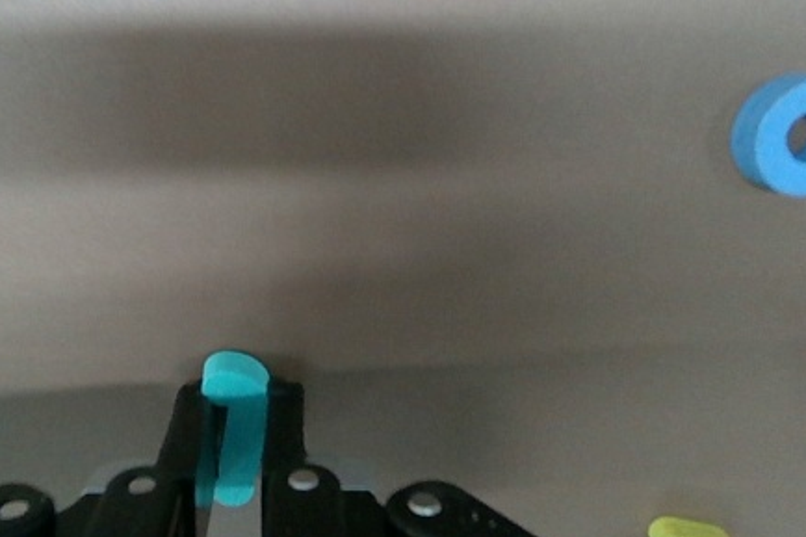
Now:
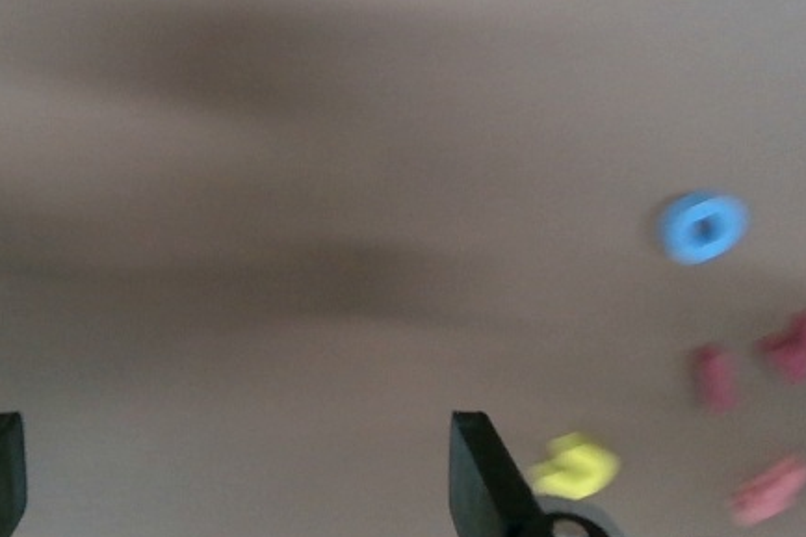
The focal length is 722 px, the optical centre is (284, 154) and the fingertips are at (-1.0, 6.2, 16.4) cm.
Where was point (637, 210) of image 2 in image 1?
[699, 127]
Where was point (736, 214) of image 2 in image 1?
out of view
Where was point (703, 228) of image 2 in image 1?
out of view
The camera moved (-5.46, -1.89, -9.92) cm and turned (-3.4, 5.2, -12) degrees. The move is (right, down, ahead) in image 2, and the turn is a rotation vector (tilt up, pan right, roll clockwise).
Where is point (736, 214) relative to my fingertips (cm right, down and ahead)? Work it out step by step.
Same point in image 1: out of view, so can't triangulate
Depth ≈ 25.3 cm
Right of the camera ≈ 16.0 cm
Down from the camera ≈ 2.1 cm
From the fingertips = (right, down, depth) − fingertips = (16.0, 2.1, 25.3) − (-1.0, 6.2, 16.4) = (17.0, -4.1, 8.9) cm
Between the fingers? no
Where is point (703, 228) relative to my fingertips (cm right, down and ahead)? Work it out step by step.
Same point in image 1: out of view, so can't triangulate
Depth ≈ 25.8 cm
Right of the camera = (x − centre x) × depth ÷ focal length = (703 − 284) × 25.8 ÷ 722 = 15.0 cm
Down from the camera = (y − centre y) × depth ÷ focal length = (228 − 154) × 25.8 ÷ 722 = 2.6 cm
From the fingertips = (right, down, depth) − fingertips = (15.0, 2.6, 25.8) − (-1.0, 6.2, 16.4) = (16.0, -3.6, 9.4) cm
Between the fingers? no
